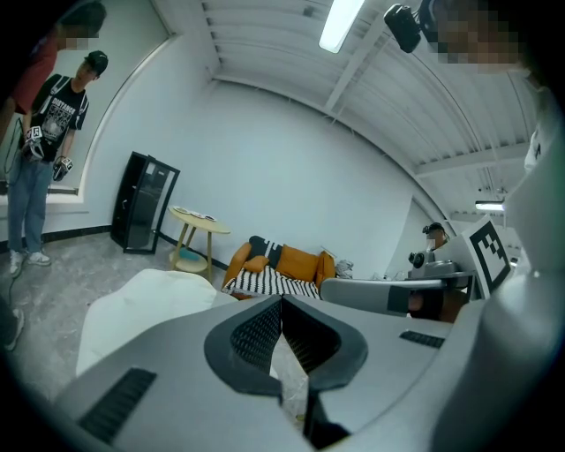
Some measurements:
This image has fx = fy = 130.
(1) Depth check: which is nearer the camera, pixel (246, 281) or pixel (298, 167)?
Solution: Pixel (246, 281) is in front.
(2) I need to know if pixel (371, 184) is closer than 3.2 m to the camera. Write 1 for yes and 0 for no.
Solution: 1
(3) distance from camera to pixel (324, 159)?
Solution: About 1.77 m.
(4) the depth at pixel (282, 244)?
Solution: The camera is 1.82 m from pixel (282, 244).
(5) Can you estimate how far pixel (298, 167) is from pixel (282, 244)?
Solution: Somewhere around 1.11 m.
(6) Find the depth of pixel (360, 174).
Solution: Maybe 1.83 m.
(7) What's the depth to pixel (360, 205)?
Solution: Its depth is about 1.87 m.
